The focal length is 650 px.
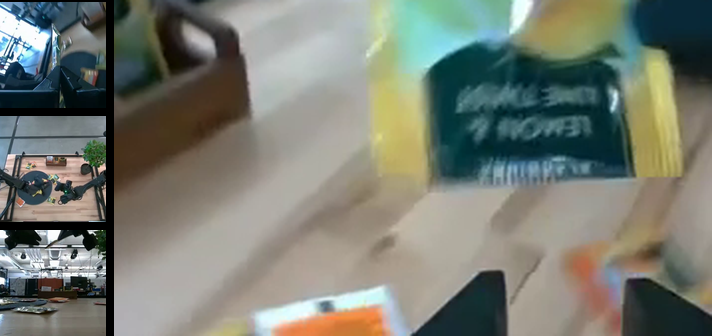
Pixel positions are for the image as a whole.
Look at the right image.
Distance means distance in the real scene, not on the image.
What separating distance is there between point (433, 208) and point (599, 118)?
0.939 feet

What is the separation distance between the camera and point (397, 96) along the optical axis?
0.138 meters

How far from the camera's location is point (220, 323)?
34.5 centimetres

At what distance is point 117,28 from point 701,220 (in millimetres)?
404

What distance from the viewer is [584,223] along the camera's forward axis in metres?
0.414

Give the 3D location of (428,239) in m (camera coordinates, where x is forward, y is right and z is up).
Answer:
(0.397, 0.011, -0.044)

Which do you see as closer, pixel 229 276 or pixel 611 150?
pixel 611 150

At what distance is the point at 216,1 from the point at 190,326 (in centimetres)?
33.4

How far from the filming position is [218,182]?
0.422 meters

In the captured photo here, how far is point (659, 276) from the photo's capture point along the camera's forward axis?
0.380m

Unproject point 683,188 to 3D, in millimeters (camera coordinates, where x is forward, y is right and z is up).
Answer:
(449, 199, -14)

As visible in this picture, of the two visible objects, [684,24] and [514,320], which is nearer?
[684,24]

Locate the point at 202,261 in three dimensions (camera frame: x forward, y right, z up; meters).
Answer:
(0.375, -0.114, -0.052)

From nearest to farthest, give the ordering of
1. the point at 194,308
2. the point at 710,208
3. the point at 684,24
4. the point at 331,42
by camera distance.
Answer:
the point at 684,24
the point at 194,308
the point at 710,208
the point at 331,42

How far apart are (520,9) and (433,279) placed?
9.97 inches

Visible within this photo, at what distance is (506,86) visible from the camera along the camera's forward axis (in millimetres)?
136

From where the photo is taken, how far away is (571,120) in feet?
0.442

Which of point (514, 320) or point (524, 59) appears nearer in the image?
point (524, 59)

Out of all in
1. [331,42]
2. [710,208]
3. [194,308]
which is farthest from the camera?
[331,42]

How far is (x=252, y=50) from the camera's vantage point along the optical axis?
0.535 metres

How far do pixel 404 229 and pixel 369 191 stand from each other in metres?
0.039

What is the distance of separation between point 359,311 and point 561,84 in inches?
9.04

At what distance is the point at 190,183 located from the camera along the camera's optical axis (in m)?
0.420
